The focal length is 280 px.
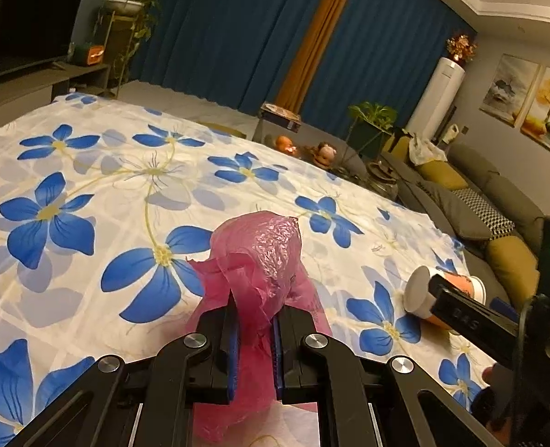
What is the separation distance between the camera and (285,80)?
2.76 metres

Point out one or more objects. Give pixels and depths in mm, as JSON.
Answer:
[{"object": "crumpled pink plastic bag", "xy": [259, 257], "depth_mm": 98}, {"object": "cup", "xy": [420, 299], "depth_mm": 254}]

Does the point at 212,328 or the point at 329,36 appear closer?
the point at 212,328

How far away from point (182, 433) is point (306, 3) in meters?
3.25

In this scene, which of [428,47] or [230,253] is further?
[428,47]

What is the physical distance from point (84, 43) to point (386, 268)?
7.311 feet

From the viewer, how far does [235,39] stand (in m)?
2.47

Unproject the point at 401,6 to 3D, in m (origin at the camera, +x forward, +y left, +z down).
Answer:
(2.203, -1.483, -2.414)

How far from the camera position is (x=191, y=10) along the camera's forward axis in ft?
7.34

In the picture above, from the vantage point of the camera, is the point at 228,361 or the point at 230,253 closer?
the point at 228,361

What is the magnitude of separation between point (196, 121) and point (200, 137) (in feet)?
6.73

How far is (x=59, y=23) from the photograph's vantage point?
0.92 metres

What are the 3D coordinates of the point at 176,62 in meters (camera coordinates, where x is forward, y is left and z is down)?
(2.569, 1.052, -1.773)

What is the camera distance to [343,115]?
2993 mm

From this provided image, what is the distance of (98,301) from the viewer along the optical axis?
0.484ft

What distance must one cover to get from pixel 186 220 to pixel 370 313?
194mm

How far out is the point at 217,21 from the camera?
2.34m

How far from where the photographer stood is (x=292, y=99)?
9.478 ft
